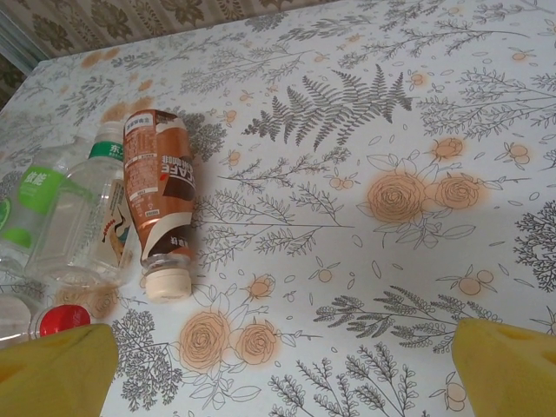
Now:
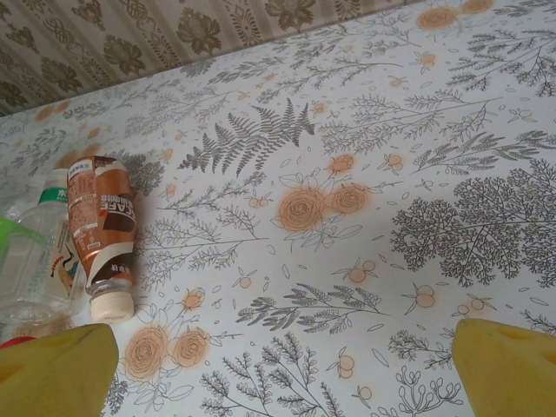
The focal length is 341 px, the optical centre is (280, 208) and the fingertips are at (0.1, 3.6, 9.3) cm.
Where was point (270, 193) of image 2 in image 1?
[356, 174]
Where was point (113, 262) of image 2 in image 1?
[172, 234]
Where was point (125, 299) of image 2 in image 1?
[183, 277]
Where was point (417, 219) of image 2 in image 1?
[551, 227]
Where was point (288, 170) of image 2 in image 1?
[379, 149]
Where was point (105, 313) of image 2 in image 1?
[162, 291]
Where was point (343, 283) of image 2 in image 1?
[451, 294]
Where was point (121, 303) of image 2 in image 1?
[179, 282]
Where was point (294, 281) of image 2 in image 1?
[386, 282]
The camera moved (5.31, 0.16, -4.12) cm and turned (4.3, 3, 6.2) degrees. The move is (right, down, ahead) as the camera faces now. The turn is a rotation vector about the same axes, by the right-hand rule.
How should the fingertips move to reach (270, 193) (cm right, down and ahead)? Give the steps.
Match in image 1: (356, 174)
Lens distortion: small
Corrected for the turn = (356, 174) rotated by (-4.3, -3, -6.2) degrees = (334, 193)
Disparity in x = 334 − 270 = 64 px
Pixels from centre = 334 − 280 = 54 px
Depth = (focal length × move right − pixels from centre × move ahead) / disparity = (341 × 5.31 − 54 × (-4.12)) / 64 = (1810.71 − (-222.48)) / 64 = 2033.19 / 64 = 31.8 cm
Right of the camera = (x − centre x) × depth / focal length = (270 − 280) × 31.8 / 341 = -0.9 cm
Down from the camera = (y − centre y) × depth / focal length = (193 − 208) × 31.8 / 341 = -1.4 cm
Offset = (right, down, depth) − fingertips = (-0.9, -1.4, 31.8) − (0.1, 3.6, 9.3) = (-1.0, -5.0, 22.5) cm
If I closed now, would that point be between the fingertips? no
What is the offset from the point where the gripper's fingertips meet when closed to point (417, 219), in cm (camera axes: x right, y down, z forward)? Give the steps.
Match in image 1: (551, 227)
Lens distortion: small
Corrected for the turn = (551, 227) rotated by (-4.3, -3, -6.2) degrees = (526, 224)
Disparity in x = 526 − 417 = 109 px
Pixels from centre = 526 − 280 = 246 px
Depth = (focal length × move right − pixels from centre × move ahead) / disparity = (341 × 5.31 − 246 × (-4.12)) / 109 = (1810.71 − (-1013.52)) / 109 = 2824.23 / 109 = 25.9 cm
Right of the camera = (x − centre x) × depth / focal length = (417 − 280) × 25.9 / 341 = 10.4 cm
Down from the camera = (y − centre y) × depth / focal length = (219 − 208) × 25.9 / 341 = 0.8 cm
Offset = (right, down, depth) − fingertips = (10.4, 0.8, 25.9) − (0.1, 3.6, 9.3) = (10.3, -2.8, 16.6) cm
If I closed now, would that point be between the fingertips? no
